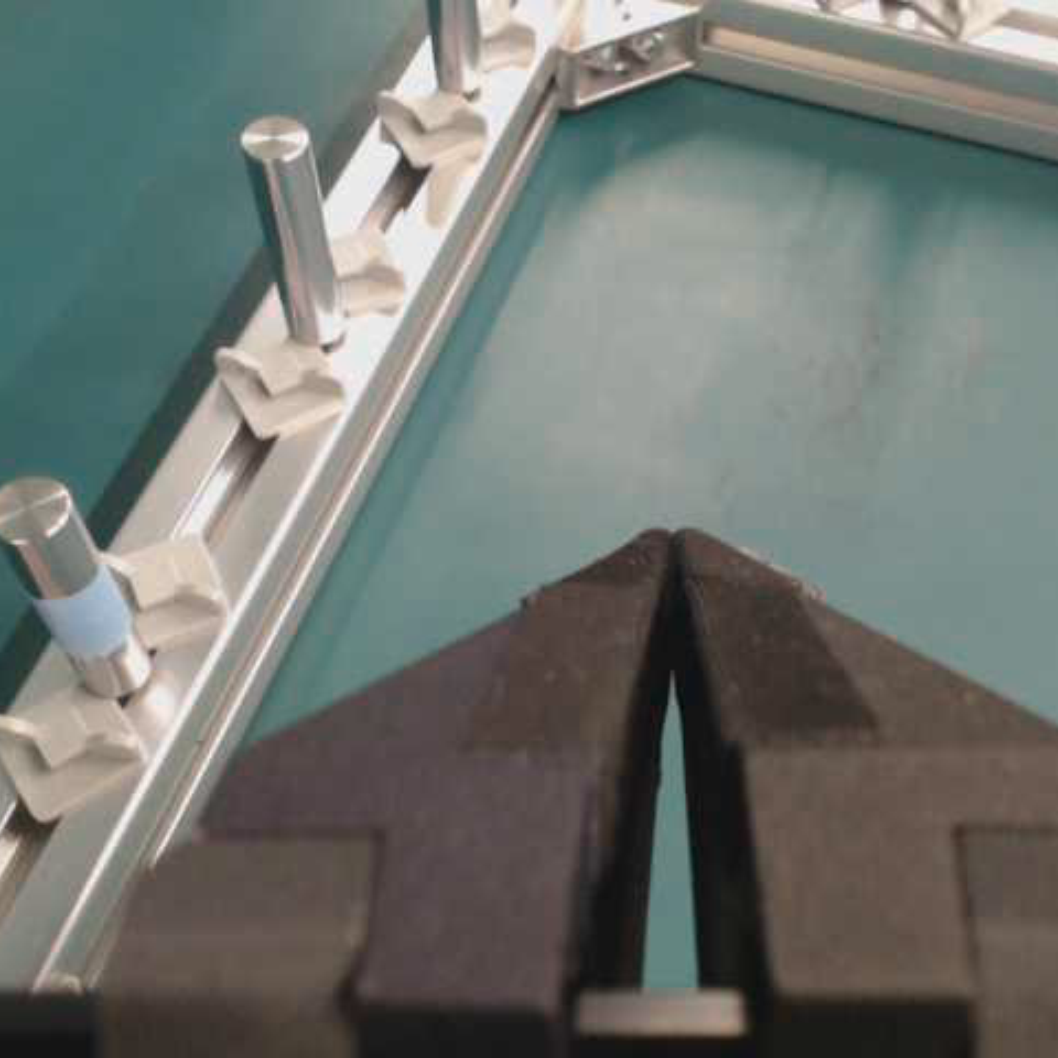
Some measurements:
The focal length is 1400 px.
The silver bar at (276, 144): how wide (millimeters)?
11mm
